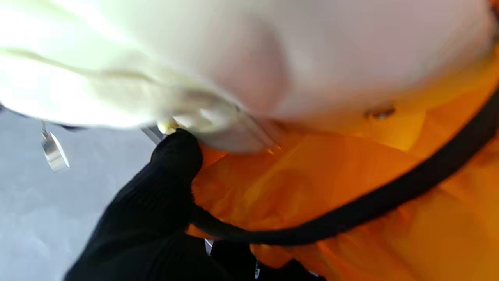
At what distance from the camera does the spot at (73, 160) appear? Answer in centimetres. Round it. Looks like 71 centimetres.
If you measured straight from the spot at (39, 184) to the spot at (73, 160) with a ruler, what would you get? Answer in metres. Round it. It's about 0.12 metres.
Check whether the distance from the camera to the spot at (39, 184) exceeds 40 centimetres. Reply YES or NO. YES
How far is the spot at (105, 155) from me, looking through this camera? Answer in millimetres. About 703 millimetres.
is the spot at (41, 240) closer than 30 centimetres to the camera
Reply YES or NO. NO
